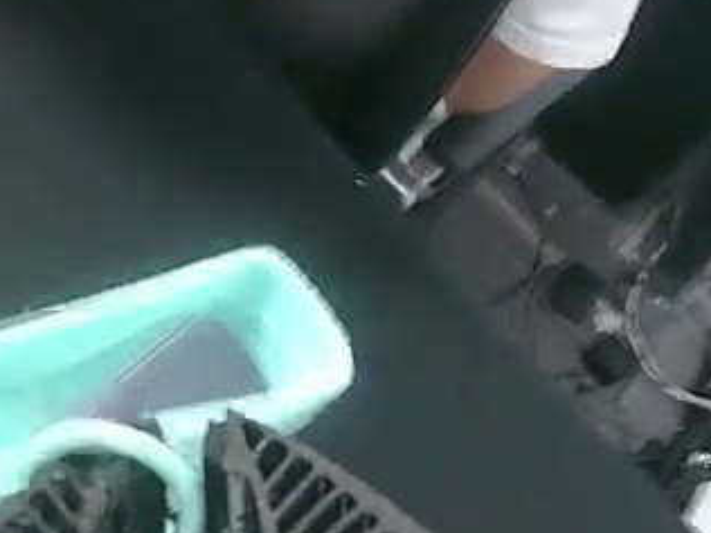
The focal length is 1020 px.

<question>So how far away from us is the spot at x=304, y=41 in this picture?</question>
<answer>The camera is 66.9 centimeters from the spot at x=304, y=41.</answer>
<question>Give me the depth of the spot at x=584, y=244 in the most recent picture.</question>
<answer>About 187.2 centimeters from the camera.</answer>
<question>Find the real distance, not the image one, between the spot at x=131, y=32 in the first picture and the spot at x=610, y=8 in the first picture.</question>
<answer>That's roughly 31.1 centimeters.</answer>
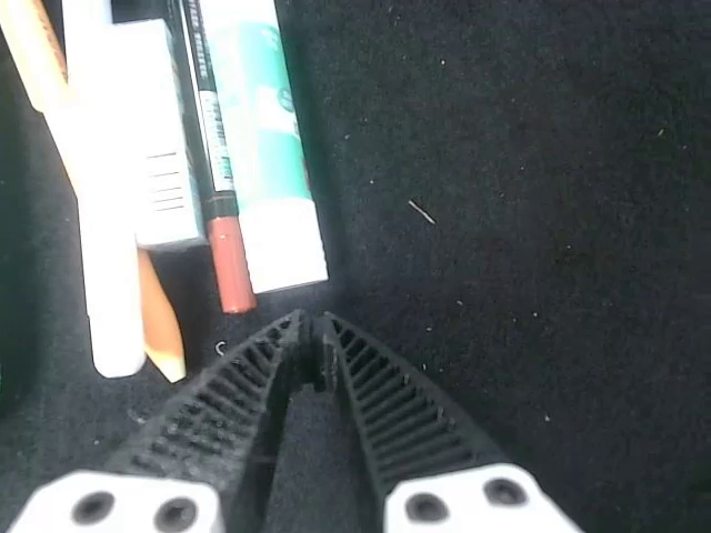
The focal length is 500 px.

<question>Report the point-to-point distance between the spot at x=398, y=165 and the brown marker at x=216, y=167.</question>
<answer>I'd say 5.0 centimeters.</answer>
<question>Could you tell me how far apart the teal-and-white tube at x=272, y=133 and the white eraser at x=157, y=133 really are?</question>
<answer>Best guess: 2.9 centimeters.</answer>
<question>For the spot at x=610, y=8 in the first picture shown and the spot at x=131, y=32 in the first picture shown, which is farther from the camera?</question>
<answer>It's the spot at x=610, y=8 in the first picture shown.</answer>
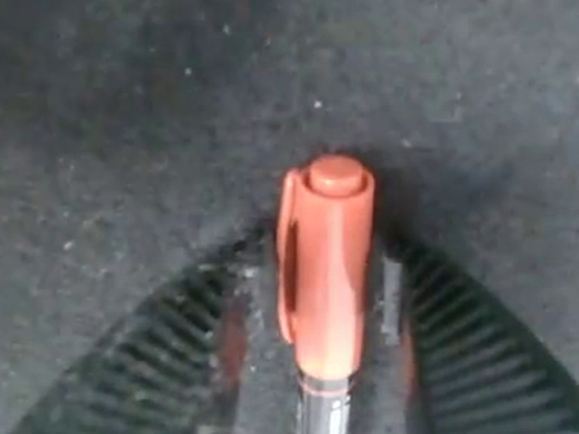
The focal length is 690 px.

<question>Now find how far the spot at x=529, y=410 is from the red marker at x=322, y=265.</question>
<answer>It's about 4.0 centimeters.</answer>
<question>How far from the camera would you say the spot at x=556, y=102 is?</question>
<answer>The camera is 9.7 centimeters from the spot at x=556, y=102.</answer>
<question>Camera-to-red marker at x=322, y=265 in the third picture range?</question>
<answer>That's 11.6 centimeters.</answer>
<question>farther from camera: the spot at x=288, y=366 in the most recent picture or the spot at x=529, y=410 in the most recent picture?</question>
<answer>The spot at x=288, y=366 in the most recent picture is more distant.</answer>
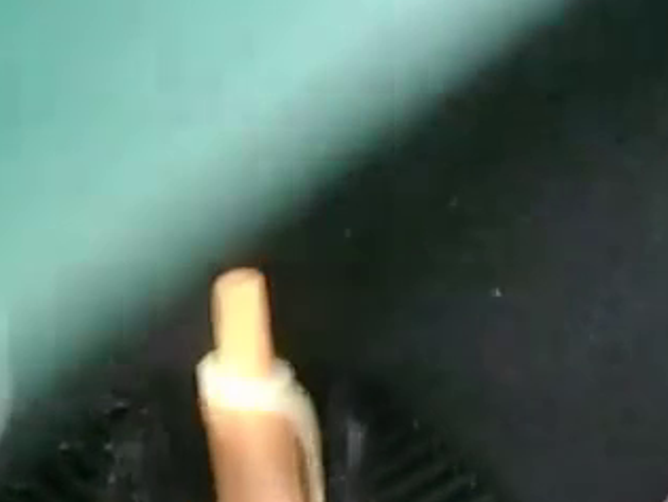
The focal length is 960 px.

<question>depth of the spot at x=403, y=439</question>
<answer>About 11.3 centimeters from the camera.</answer>
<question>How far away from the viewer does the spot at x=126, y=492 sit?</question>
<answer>About 10.9 centimeters.</answer>
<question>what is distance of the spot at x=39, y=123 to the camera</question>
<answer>I'd estimate 10.6 centimeters.</answer>
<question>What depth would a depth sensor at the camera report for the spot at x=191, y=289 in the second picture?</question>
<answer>14.1 centimeters.</answer>
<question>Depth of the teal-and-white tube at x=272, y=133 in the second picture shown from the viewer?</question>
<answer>Approximately 12.6 centimeters.</answer>
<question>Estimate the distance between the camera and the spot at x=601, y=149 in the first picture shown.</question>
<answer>193.7 centimeters or so.</answer>
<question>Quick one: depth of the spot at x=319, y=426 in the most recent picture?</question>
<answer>It's roughly 12.0 centimeters from the lens.</answer>
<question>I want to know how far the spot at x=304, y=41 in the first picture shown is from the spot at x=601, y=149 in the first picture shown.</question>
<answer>Just about 135.9 centimeters.</answer>
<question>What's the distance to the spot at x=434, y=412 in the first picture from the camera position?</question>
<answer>The camera is 45.0 centimeters from the spot at x=434, y=412 in the first picture.</answer>
